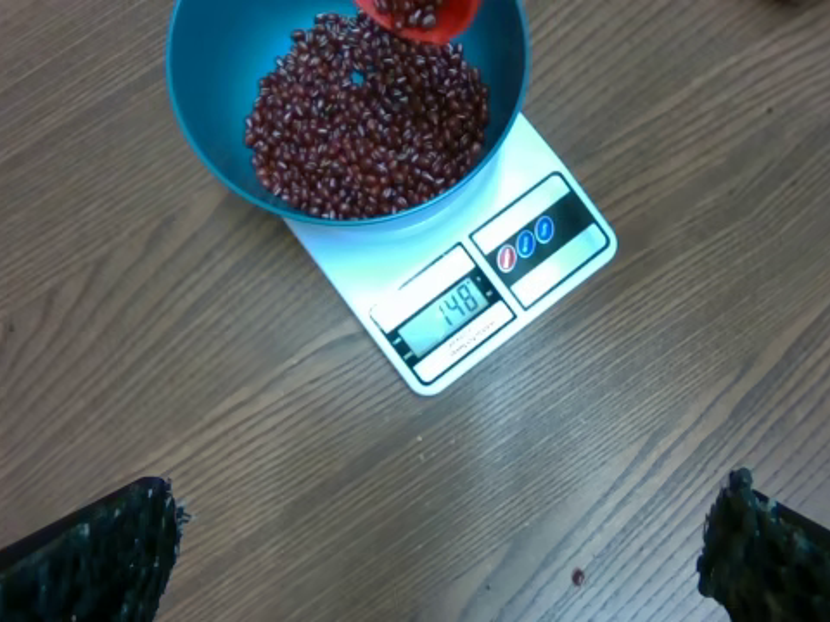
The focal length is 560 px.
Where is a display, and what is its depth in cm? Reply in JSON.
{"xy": [446, 313], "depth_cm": 33.0}
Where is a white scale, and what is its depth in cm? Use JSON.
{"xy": [446, 277], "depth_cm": 32.9}
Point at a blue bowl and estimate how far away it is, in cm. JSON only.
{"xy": [229, 33], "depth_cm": 29.0}
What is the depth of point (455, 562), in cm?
32.7
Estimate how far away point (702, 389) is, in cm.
34.4
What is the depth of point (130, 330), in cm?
34.2
